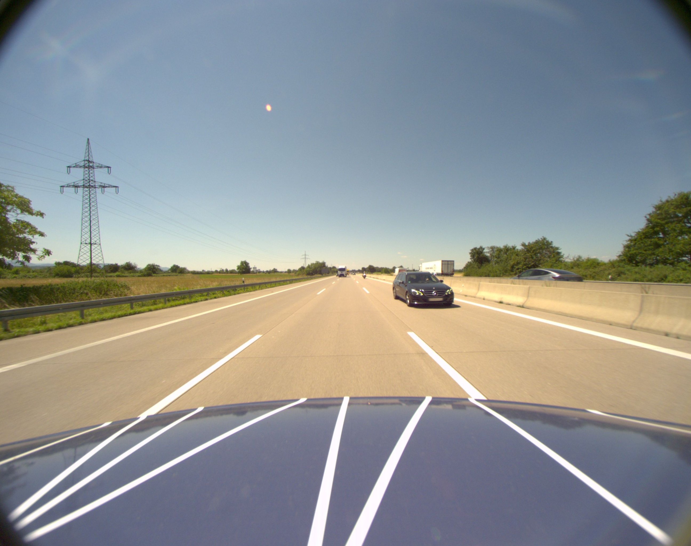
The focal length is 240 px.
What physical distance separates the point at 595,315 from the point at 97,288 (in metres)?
26.3

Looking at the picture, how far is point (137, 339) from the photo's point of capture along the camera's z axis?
6.58m

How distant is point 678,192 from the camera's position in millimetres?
28130

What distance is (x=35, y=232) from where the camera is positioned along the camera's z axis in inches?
632

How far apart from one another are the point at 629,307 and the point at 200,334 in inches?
440

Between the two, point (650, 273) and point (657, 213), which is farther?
point (657, 213)

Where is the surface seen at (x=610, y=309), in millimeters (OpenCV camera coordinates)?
(6862, 875, 6306)

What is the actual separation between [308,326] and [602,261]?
4447cm

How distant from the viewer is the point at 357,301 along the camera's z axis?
1328 centimetres

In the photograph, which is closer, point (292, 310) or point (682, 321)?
point (682, 321)

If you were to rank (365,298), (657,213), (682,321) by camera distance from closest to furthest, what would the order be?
(682,321), (365,298), (657,213)

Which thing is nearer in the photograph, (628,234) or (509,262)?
(628,234)

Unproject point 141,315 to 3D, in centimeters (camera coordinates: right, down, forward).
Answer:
(-905, 174, 1071)

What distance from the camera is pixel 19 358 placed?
17.5ft

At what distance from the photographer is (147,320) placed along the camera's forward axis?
945 cm

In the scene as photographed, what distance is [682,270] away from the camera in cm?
2464

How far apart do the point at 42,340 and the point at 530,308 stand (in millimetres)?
15384

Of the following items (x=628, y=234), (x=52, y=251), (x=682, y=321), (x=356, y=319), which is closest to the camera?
(x=682, y=321)

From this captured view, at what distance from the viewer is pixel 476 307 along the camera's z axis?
10232mm

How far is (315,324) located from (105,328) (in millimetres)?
7270

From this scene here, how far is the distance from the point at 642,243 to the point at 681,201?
5.15 meters

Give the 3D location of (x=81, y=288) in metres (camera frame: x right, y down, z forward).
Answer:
(-17.66, 0.85, 16.18)

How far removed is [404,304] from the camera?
11894 millimetres
